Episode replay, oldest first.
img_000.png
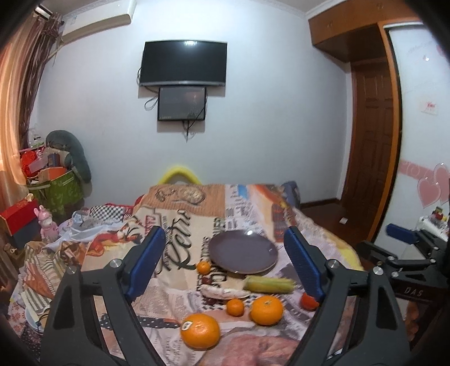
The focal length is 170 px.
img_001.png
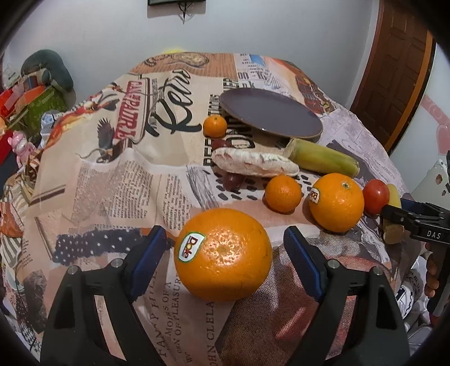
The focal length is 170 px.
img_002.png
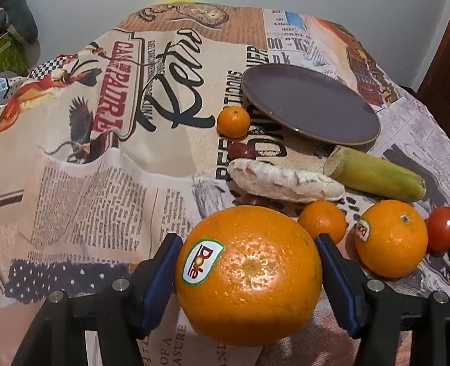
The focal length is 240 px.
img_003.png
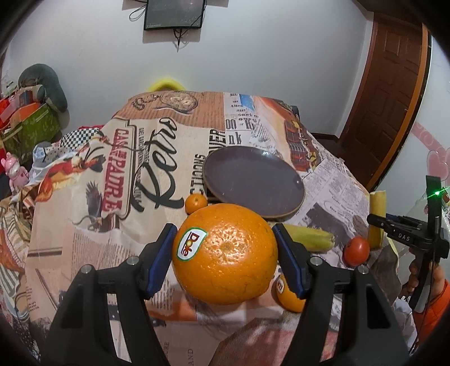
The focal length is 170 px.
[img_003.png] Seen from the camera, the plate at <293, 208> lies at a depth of 26.7 cm.
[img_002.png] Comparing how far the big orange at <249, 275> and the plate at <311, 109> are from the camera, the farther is the plate.
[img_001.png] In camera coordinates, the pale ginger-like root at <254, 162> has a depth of 16.3 cm.
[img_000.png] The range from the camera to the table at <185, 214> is 60.6 cm.
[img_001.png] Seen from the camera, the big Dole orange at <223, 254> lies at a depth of 8.9 cm.
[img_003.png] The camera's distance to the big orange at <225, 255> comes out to 8.4 cm.
